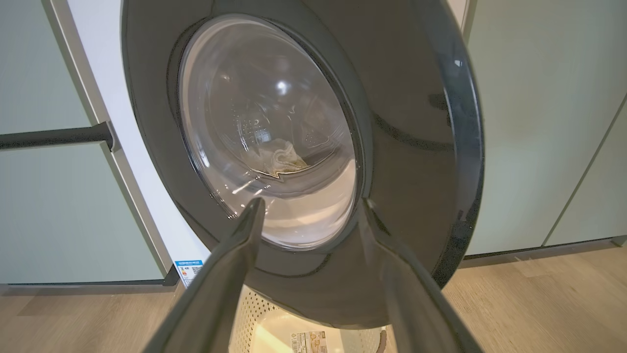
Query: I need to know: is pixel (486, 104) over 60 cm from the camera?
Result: No.
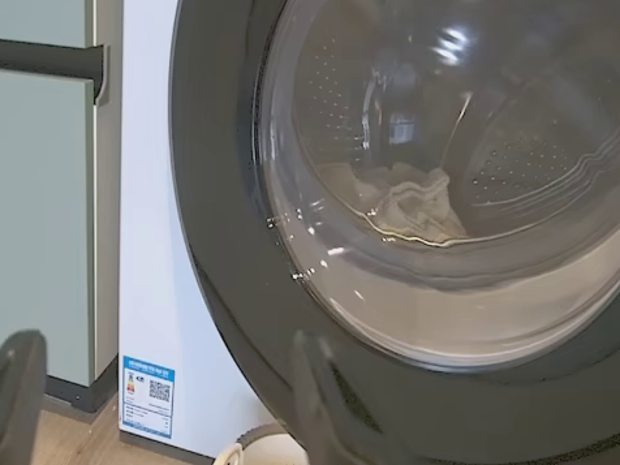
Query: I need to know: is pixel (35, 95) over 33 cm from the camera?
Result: Yes.
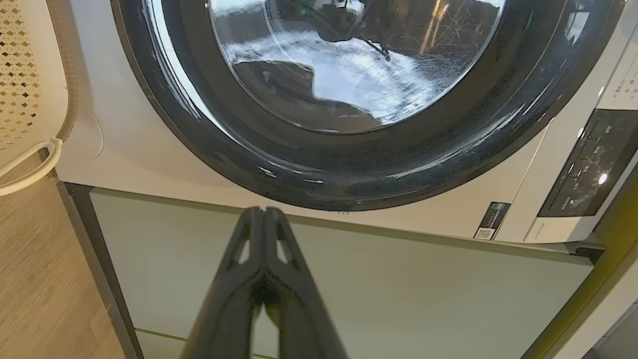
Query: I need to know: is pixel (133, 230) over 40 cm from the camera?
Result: Yes.
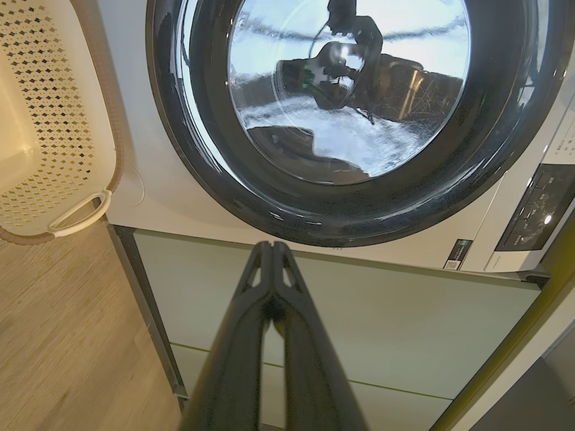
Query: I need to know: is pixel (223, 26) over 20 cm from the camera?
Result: Yes.
